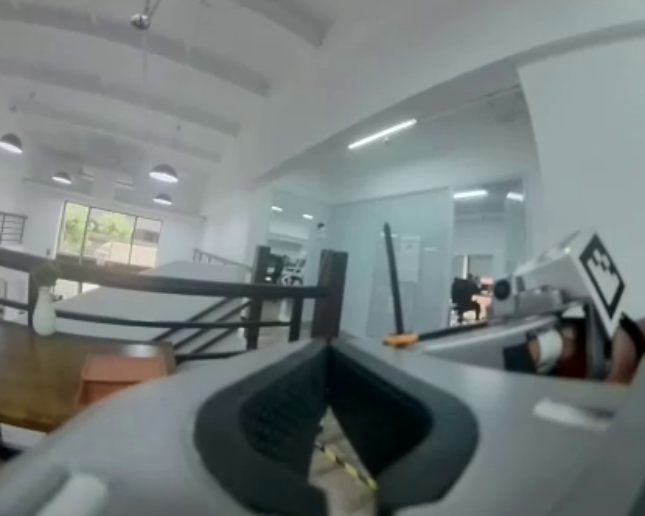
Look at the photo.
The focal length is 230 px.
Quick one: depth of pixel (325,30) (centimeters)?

approx. 209.5 centimeters

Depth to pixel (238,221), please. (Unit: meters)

approx. 4.603 meters

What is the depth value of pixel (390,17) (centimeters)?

approx. 132.4 centimeters

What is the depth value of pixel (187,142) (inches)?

approx. 206.7 inches

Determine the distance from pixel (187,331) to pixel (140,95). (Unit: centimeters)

approx. 471.1 centimeters

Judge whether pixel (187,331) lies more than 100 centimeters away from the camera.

yes

